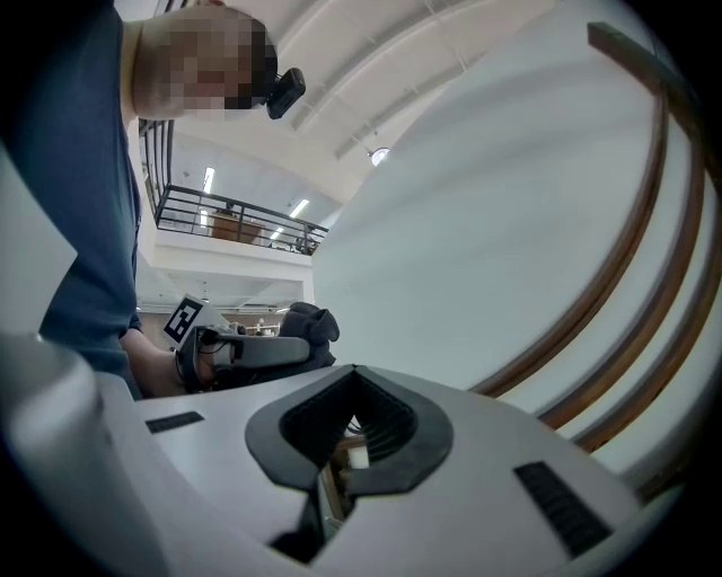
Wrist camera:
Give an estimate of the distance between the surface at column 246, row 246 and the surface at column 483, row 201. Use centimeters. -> 311 cm or so.
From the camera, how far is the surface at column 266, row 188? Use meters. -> 4.74 m.
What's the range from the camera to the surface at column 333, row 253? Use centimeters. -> The camera is 95 cm from the surface at column 333, row 253.
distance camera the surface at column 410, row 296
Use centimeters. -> It's 62 cm away.
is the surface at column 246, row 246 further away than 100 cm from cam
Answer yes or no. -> Yes.
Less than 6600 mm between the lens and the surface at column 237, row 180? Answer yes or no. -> Yes.
